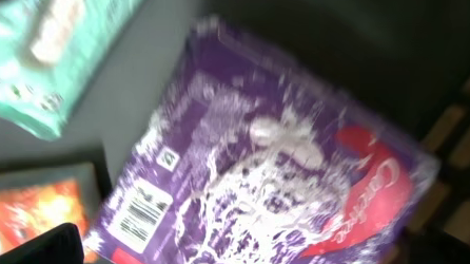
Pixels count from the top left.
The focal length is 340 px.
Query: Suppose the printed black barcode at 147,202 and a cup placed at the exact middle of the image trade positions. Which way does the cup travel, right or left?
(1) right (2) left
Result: 2
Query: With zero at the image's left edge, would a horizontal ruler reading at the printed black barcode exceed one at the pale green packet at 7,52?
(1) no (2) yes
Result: 2
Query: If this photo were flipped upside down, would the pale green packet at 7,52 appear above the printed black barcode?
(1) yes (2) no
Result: 2
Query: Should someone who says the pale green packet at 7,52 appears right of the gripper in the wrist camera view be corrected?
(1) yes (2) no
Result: 1
